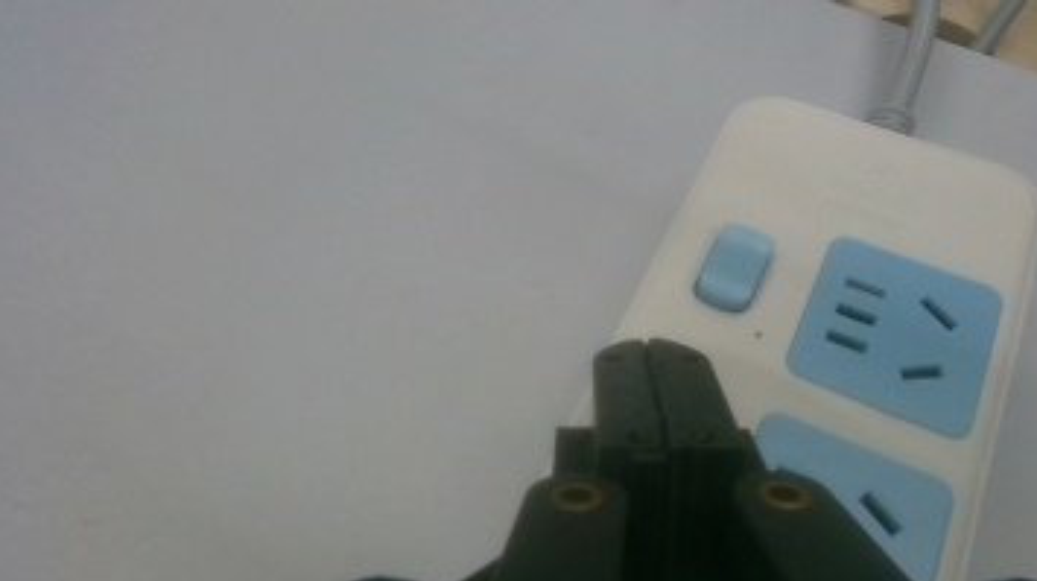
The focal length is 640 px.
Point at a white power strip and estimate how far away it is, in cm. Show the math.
Location: (842, 272)
Edges: (647, 280), (1003, 394)
Apparent size = √((1003 − 647)² + (394 − 280)²) = 374 px
Real size ≈ 7.0 cm
Depth = focal length × real size / apparent size = 640 × 7.0 / 374 = 12.0 cm
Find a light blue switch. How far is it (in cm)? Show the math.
Location: (737, 258)
Edges: (709, 257), (760, 279)
Apparent size = √((760 − 709)² + (279 − 257)²) = 56 px
Real size ≈ 1.1 cm
Depth = focal length × real size / apparent size = 640 × 1.1 / 56 = 12.6 cm
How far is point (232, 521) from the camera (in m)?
0.142
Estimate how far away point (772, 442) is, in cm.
11.5
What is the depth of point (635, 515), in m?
0.078
